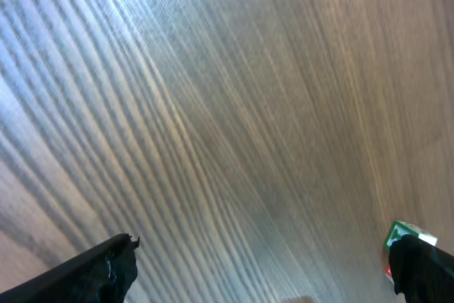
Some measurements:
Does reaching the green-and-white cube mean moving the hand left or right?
right

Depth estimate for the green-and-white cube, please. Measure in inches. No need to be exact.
11 inches

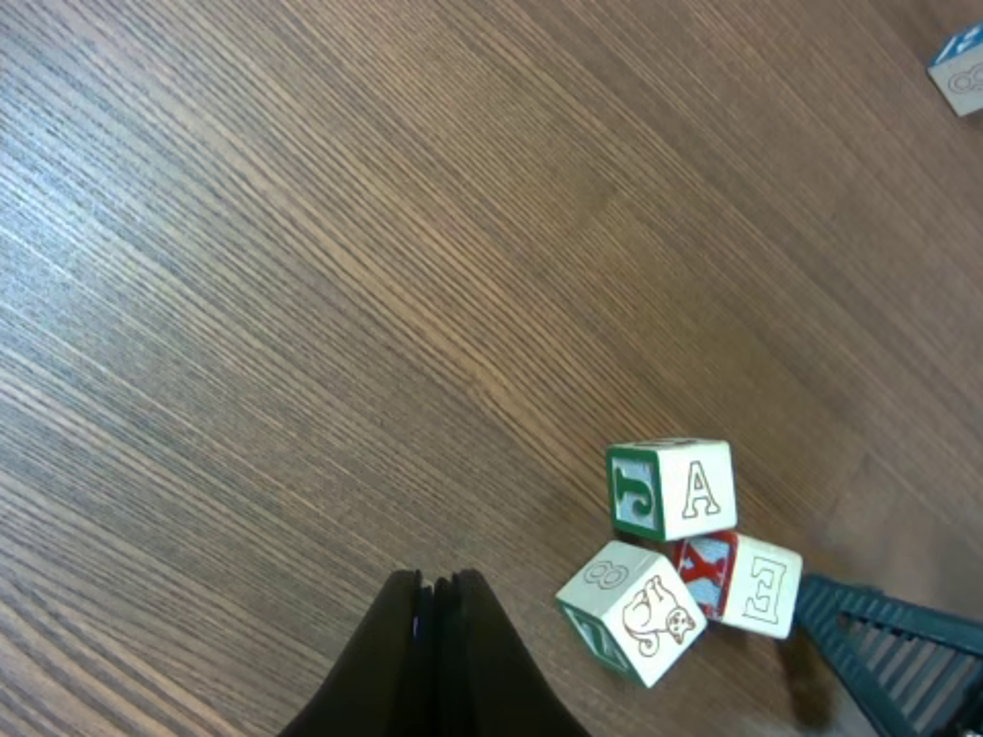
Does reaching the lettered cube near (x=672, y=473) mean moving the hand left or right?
right

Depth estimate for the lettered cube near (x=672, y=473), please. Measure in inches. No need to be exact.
8 inches

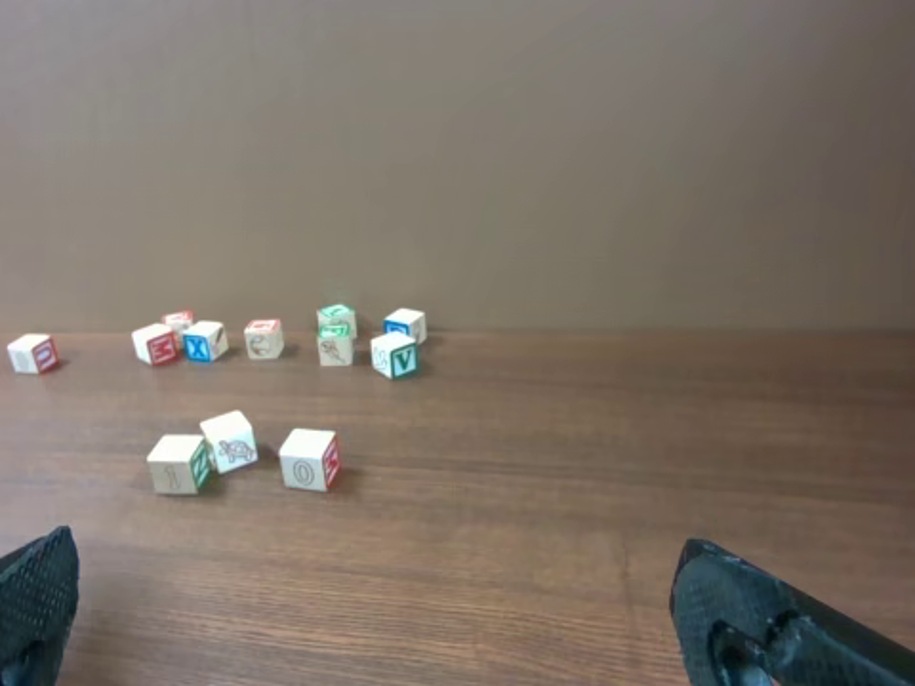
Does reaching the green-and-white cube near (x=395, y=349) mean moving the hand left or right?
right

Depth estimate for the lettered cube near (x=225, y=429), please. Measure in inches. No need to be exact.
17 inches

